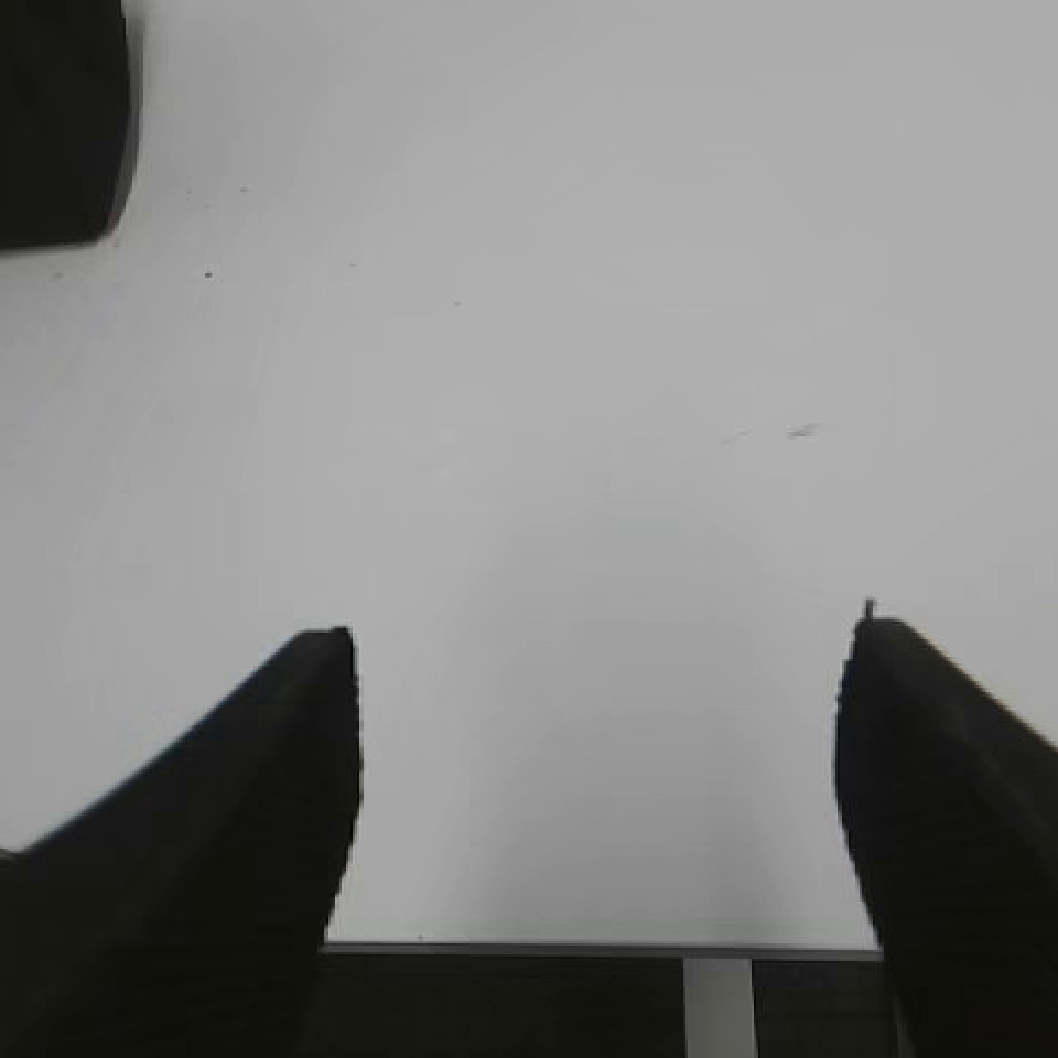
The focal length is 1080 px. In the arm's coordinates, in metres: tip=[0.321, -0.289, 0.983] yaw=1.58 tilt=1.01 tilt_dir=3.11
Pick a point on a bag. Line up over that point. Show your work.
Bag: at (16, 124)
Spot straight below the gripper: (552, 998)
Offset right in the picture ≈ -0.189 m
Offset up in the picture ≈ 0.270 m
Picture right, in the arm's axes = (cos(yaw), sin(yaw)) = (cos(1.58), sin(1.58)) = (-0.009, 1.000)
Picture up, in the arm's axes = (-sin(yaw), cos(yaw)) = (-1.000, -0.009)
Move = offset right × picture right + offset up × picture up = -0.189 × (-0.009, 1.000) + 0.270 × (-1.000, -0.009) = (-0.268, -0.191) m
Target = tip + move = (0.321, -0.289) + (-0.268, -0.191) = (0.053, -0.480) m
Distance to move = √((-0.268)² + (-0.191)²) = 0.329 m
Already lined up (within 0.02 m)? 0.329 ≥ 0.02, so no
